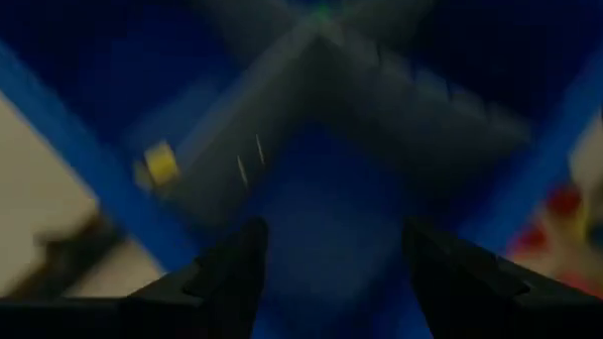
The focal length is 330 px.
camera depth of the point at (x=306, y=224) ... 0.407 m
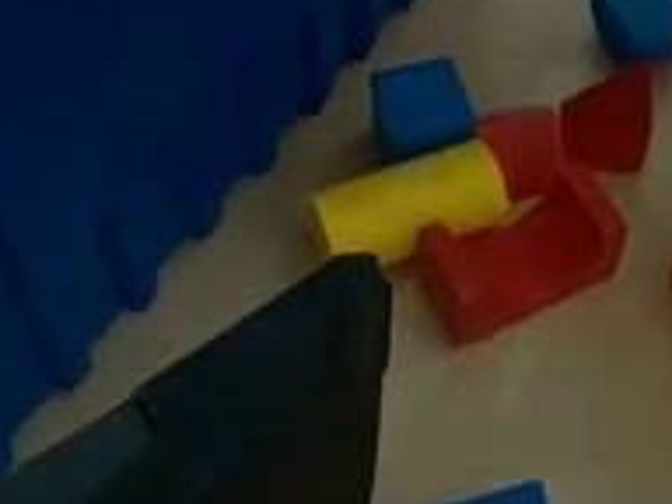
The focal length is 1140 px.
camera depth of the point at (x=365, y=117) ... 0.420 m
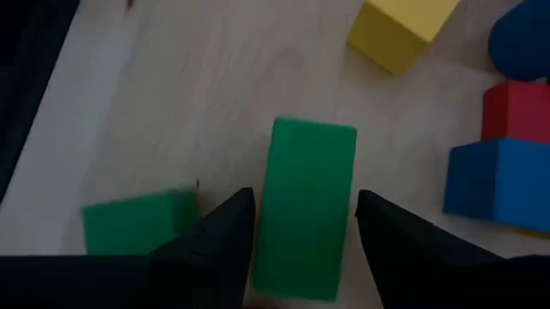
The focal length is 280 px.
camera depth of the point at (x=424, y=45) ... 0.103 m
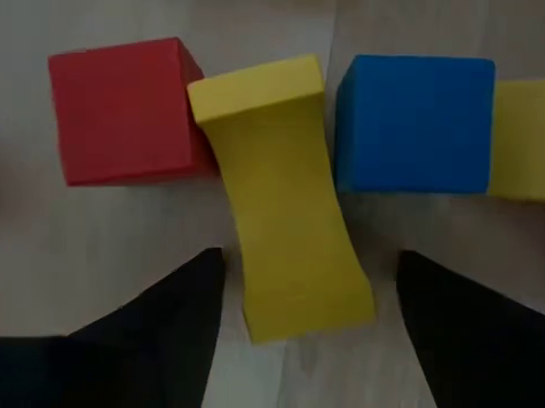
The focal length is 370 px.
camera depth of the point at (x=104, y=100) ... 0.079 m
